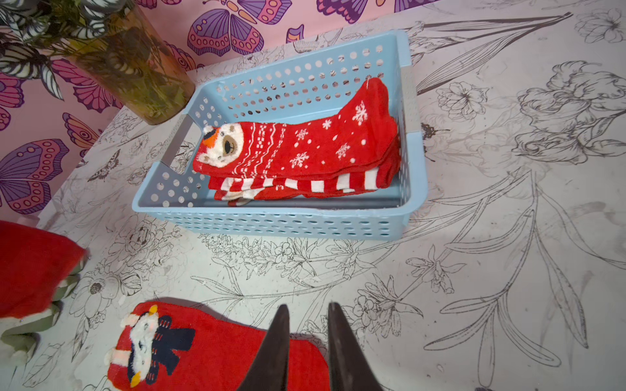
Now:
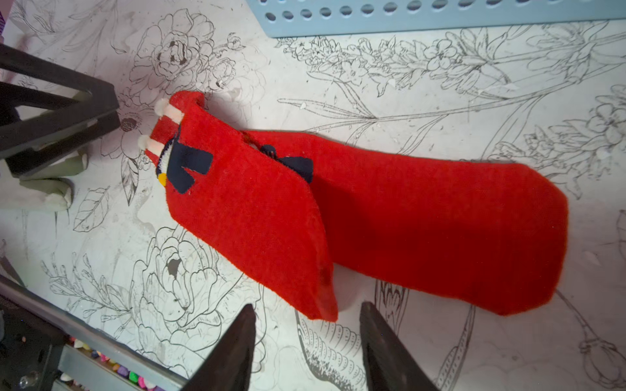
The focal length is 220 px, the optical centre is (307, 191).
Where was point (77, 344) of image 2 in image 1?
out of view
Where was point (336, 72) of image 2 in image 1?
[227, 259]
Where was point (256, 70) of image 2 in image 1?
[183, 253]
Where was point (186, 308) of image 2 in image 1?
out of view
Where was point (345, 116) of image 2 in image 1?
[226, 293]
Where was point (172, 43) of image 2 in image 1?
[141, 228]
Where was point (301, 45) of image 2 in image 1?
[212, 238]
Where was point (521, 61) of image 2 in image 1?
[322, 261]
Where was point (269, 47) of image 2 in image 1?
[195, 237]
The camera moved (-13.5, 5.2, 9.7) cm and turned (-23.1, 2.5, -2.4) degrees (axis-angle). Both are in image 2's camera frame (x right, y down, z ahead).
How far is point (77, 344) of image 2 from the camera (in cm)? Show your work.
Same point in image 1: out of view, so can't triangulate
Depth by eye ≈ 20.9 cm
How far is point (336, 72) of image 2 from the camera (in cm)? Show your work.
Same point in image 1: (227, 259)
Lens distortion: small, but non-square pixels can throw off triangulation
Depth by eye ≈ 17.8 cm
